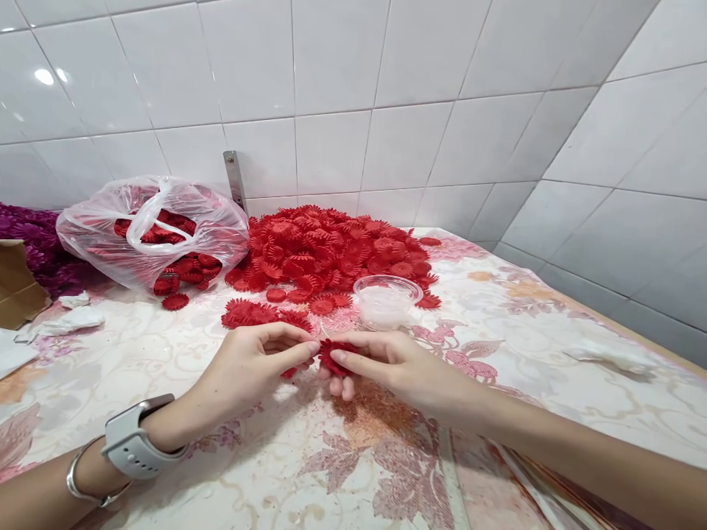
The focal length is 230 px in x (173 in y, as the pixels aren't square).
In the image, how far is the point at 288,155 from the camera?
19.51 inches

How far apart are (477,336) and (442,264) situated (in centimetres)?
19.9

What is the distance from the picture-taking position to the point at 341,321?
0.319 m

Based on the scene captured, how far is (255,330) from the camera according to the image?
175 millimetres

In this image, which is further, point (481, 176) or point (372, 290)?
point (481, 176)

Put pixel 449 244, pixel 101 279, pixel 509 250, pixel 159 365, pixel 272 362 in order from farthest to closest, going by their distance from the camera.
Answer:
1. pixel 509 250
2. pixel 449 244
3. pixel 101 279
4. pixel 159 365
5. pixel 272 362

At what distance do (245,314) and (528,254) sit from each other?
720 mm

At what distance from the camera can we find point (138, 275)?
0.276 metres

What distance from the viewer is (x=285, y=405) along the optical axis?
0.204 m

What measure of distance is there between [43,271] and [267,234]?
410mm

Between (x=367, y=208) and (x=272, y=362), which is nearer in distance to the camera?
(x=272, y=362)

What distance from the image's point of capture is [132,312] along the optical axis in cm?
26.9

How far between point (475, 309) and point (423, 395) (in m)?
0.240

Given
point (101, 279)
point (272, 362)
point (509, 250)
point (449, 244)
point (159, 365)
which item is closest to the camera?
point (272, 362)

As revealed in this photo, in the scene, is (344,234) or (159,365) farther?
(344,234)

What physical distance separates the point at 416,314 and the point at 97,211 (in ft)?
1.672

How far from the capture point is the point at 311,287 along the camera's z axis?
0.340 m

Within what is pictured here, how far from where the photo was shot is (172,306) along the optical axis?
11.39 inches

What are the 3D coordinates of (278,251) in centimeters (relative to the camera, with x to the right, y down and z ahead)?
(-11.8, -3.0, 36.5)

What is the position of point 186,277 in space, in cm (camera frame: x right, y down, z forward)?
(-26.6, 2.7, 32.2)

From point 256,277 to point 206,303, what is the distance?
0.095 metres

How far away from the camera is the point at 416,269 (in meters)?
0.430

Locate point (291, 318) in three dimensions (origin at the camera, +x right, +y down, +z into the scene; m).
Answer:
(-0.076, 0.091, 0.293)
